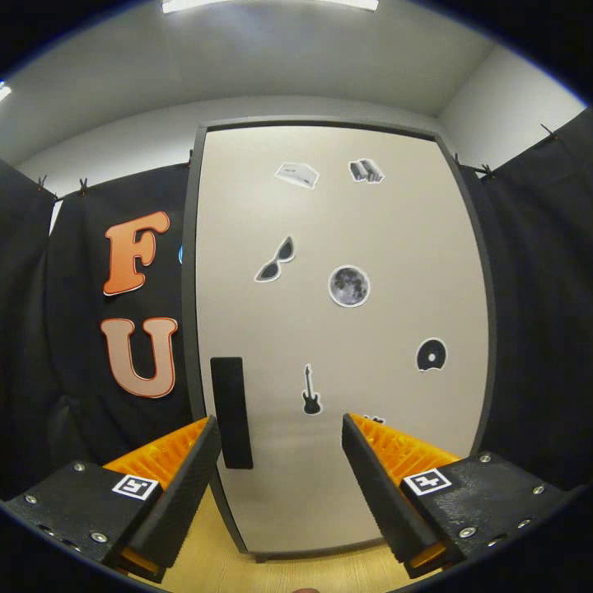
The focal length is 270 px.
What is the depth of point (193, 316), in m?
0.287
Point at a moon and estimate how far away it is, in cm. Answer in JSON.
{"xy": [349, 286], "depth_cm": 27.8}
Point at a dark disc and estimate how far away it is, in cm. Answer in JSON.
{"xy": [431, 355], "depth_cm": 26.5}
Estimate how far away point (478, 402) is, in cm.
25.0
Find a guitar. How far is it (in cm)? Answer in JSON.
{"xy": [308, 394], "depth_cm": 27.0}
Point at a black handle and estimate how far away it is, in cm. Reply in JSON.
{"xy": [231, 412], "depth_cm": 27.4}
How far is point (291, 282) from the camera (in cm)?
27.9
